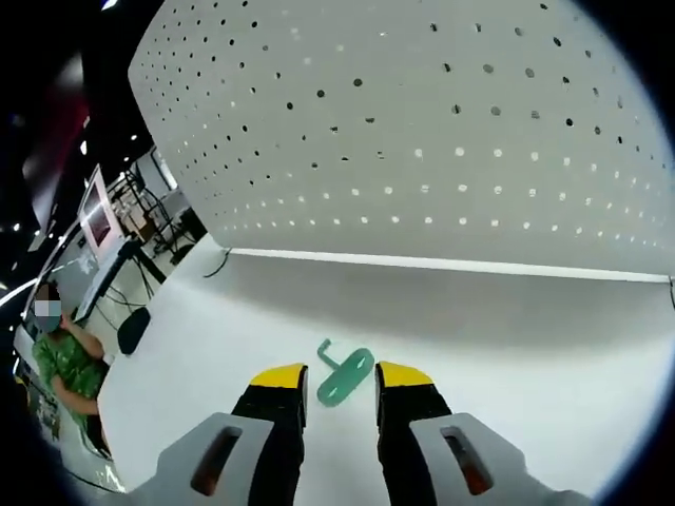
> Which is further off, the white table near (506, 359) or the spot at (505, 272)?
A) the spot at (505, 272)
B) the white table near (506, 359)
A) the spot at (505, 272)
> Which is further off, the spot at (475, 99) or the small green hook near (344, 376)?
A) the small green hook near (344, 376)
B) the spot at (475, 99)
A) the small green hook near (344, 376)
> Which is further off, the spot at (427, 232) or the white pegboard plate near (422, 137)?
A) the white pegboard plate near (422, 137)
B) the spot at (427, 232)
B) the spot at (427, 232)
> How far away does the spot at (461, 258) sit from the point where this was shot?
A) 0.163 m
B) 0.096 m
A) 0.163 m
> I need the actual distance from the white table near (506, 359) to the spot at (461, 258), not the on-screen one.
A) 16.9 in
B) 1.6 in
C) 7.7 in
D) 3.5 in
D) 3.5 in
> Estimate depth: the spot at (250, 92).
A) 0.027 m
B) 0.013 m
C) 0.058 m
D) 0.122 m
D) 0.122 m
